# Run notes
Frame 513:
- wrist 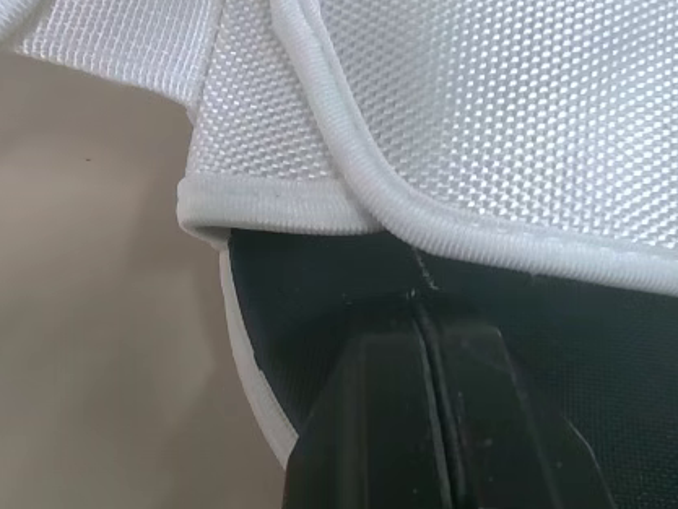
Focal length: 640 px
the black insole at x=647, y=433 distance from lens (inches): 3
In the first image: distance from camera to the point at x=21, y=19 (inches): 4
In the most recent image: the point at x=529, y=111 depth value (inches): 4
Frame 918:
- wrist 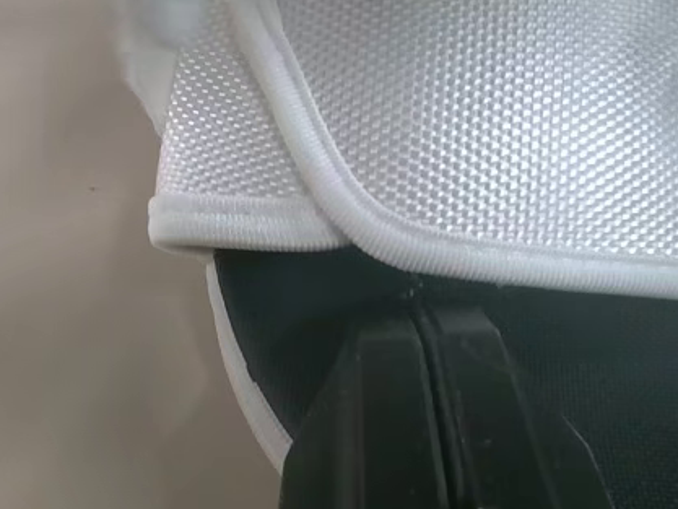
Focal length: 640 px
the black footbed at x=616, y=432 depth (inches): 3
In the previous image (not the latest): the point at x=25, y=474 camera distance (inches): 4
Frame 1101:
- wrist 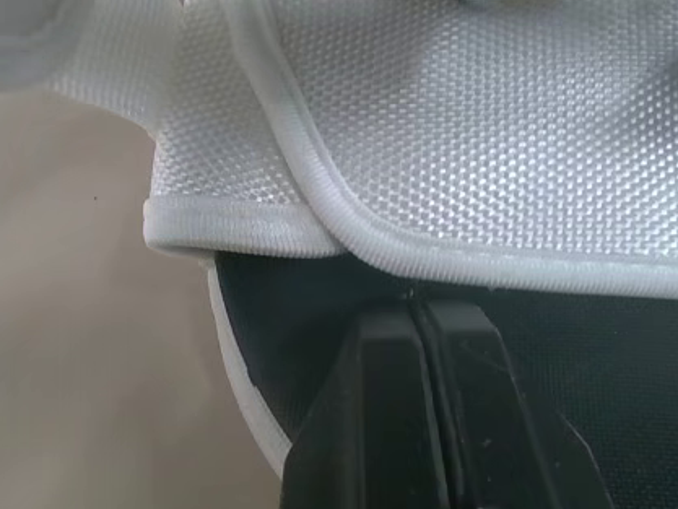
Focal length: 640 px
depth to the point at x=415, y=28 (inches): 4
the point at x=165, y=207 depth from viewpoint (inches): 4
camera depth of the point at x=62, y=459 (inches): 4
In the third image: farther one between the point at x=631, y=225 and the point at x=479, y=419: point at x=631, y=225
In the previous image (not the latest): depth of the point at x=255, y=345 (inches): 4
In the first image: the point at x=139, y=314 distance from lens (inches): 4
